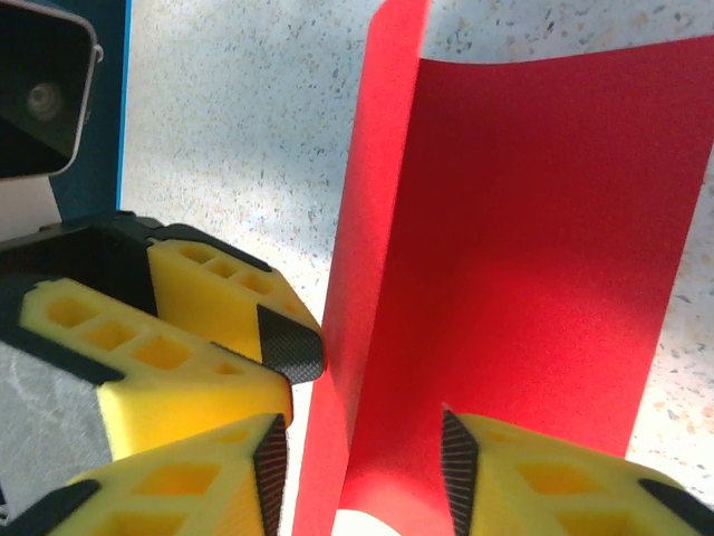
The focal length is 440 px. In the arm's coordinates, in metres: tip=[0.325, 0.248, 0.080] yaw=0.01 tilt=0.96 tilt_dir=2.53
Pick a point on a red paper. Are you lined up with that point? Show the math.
Red paper: pixel (547, 181)
Going straight down, the gripper lands at: (529, 385)
Error right in the image ≈ 0.009 m
Error up in the image ≈ 0.063 m
Image right, in the arm's axes = (cos(yaw), sin(yaw)) = (cos(0.01), sin(0.01)) = (1.000, 0.010)
Image up, in the arm's axes = (-sin(yaw), cos(yaw)) = (-0.010, 1.000)
Move = error right × image right + error up × image up = 0.009 × (1.000, 0.010) + 0.063 × (-0.010, 1.000) = (0.008, 0.063) m
Goal = tip + move = (0.325, 0.248) + (0.008, 0.063) = (0.333, 0.311) m
Distance to move = √(0.008² + 0.063²) = 0.064 m
Lined up (within 0.02 m)? 0.064 ≥ 0.02, so no
